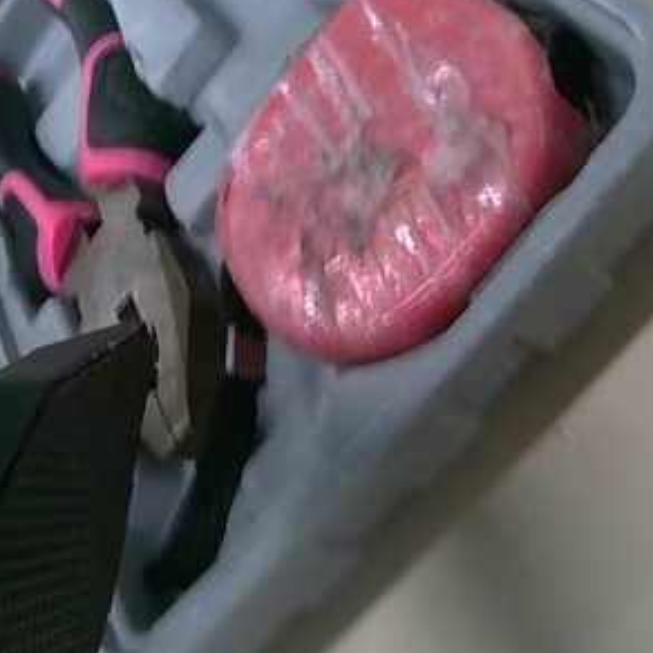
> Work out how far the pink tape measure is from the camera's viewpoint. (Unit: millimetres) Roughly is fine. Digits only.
121
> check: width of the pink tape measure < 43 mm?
no
